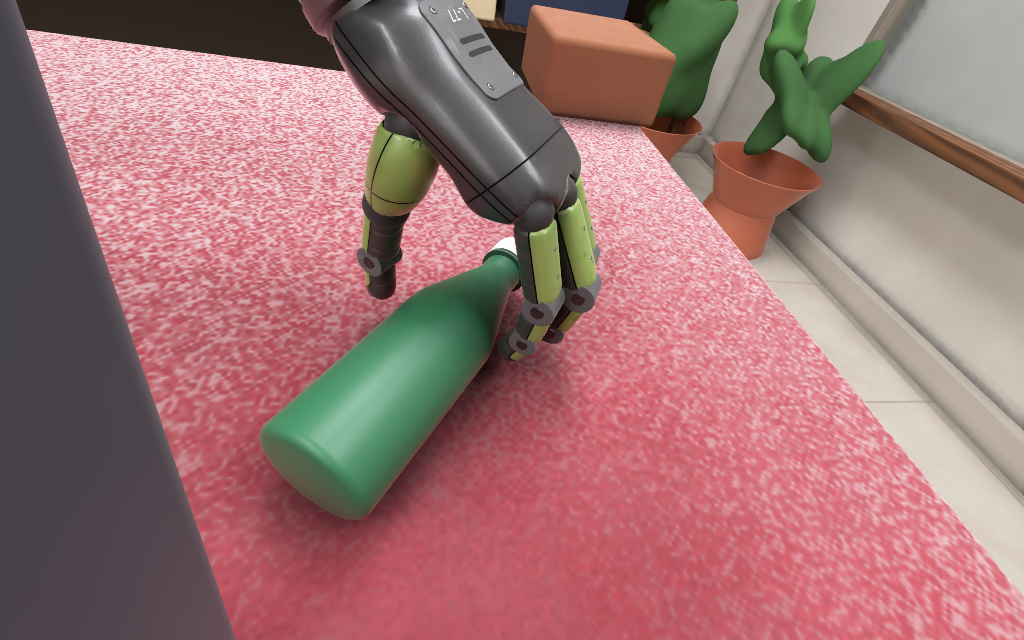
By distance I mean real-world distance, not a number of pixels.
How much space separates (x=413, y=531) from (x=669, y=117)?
2408 mm

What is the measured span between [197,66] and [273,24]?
6.063ft

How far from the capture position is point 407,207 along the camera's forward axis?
7.45 inches

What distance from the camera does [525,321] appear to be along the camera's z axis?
0.666 ft

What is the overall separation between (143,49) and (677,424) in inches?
27.82

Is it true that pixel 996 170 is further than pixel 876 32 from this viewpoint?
No

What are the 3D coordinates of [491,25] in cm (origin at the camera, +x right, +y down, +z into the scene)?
(-7.8, -111.4, 164.9)

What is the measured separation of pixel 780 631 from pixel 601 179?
39.2 cm

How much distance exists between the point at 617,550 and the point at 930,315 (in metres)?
1.927

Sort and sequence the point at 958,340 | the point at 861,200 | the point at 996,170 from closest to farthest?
the point at 996,170, the point at 958,340, the point at 861,200

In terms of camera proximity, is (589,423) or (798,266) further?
(798,266)

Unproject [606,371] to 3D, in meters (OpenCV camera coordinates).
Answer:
(0.057, 0.031, 0.262)

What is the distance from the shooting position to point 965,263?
1.412 metres

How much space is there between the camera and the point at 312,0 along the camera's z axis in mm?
151

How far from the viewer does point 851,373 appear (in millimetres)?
1464

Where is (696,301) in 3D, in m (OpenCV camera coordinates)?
(0.139, -0.014, 0.328)

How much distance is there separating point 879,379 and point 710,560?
5.632 feet

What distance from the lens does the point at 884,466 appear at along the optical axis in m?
0.244

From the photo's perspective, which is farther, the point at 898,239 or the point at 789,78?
the point at 898,239

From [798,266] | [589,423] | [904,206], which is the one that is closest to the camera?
[589,423]

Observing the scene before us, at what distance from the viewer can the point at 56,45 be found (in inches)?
19.11

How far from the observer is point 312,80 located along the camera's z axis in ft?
1.741

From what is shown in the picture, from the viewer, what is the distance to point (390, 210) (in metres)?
0.190
